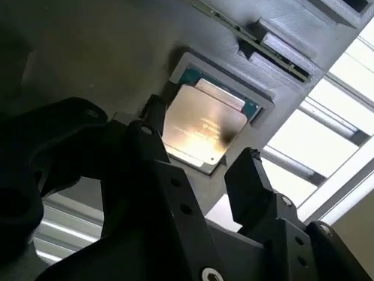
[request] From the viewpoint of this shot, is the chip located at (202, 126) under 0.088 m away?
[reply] No
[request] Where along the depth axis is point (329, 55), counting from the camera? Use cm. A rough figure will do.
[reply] Looks like 16 cm.
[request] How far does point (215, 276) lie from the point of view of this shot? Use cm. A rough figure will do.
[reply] The camera is 6 cm from point (215, 276).
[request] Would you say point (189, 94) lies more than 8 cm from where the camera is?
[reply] Yes
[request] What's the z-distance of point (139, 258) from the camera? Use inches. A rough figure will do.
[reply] Depth: 3 in.
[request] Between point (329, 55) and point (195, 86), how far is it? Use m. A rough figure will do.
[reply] Best guess: 0.07 m.
